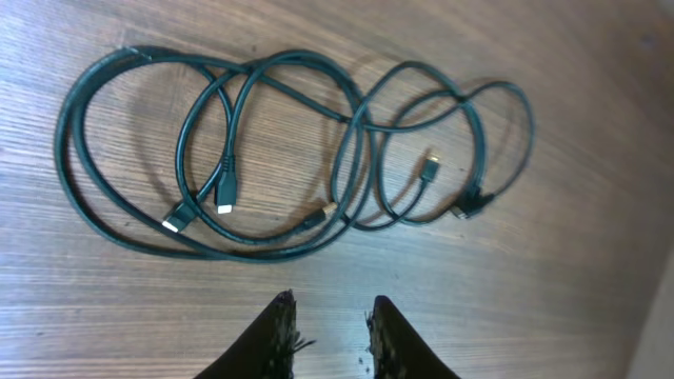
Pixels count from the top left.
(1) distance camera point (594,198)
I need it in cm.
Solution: ~50.0 centimeters
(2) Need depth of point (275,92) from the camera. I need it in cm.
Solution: ~25.7 centimeters
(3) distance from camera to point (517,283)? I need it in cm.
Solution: ~45.2 centimeters
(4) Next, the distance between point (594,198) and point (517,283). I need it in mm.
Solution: ~186 millimeters
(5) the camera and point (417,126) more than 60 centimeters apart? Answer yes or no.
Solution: no
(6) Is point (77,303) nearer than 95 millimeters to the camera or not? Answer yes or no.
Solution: no
